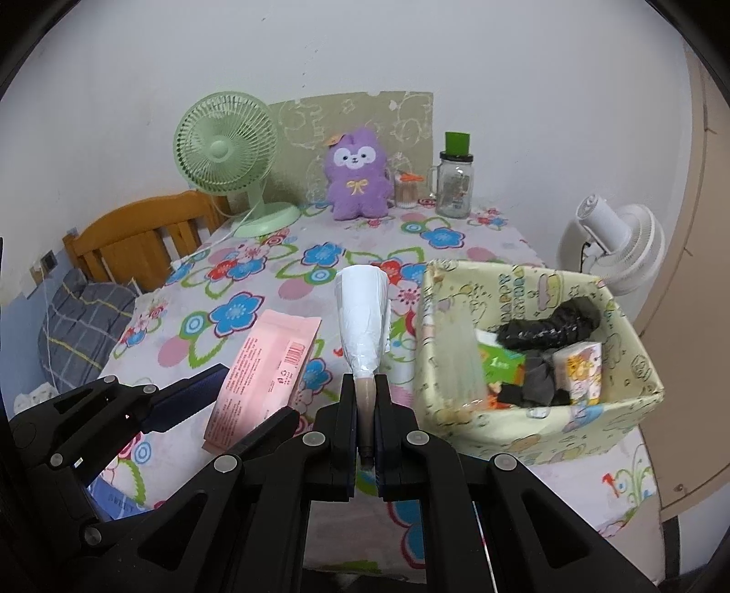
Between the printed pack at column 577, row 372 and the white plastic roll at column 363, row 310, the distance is 19 cm.
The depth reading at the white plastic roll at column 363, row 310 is 12 cm.
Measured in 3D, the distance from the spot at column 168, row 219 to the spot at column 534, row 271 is 92 cm.
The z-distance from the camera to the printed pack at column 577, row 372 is 18 cm.
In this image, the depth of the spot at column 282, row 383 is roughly 13 cm.
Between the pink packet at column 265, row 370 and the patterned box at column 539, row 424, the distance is 15 cm.
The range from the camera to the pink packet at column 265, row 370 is 14 cm.
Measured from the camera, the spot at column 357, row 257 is 46 cm away.
